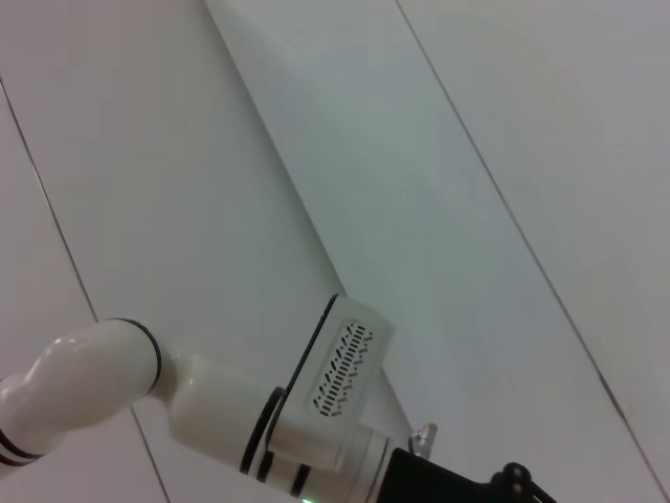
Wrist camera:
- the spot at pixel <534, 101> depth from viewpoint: 67.2 cm
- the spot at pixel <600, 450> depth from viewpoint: 68.1 cm
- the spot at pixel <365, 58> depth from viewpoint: 79.6 cm
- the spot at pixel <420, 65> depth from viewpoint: 76.0 cm
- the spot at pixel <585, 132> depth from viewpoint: 62.5 cm
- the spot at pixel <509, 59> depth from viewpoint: 68.7 cm
